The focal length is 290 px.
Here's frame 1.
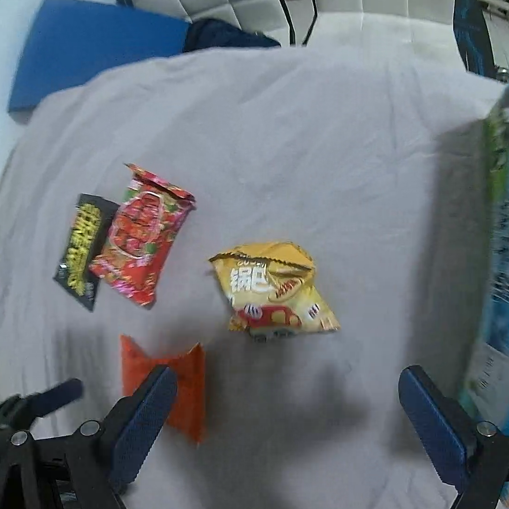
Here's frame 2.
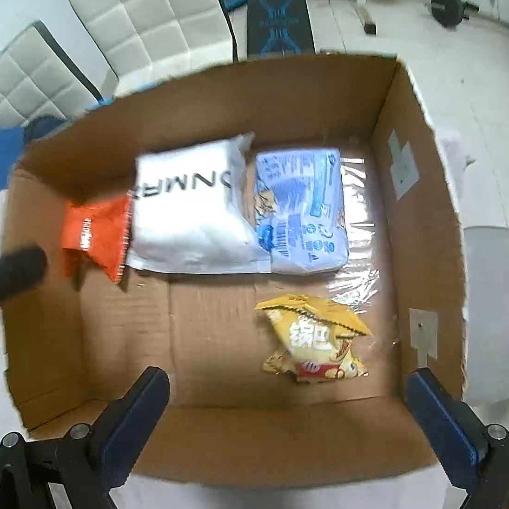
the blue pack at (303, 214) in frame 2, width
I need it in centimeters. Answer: That'd be about 7.0 centimetres.
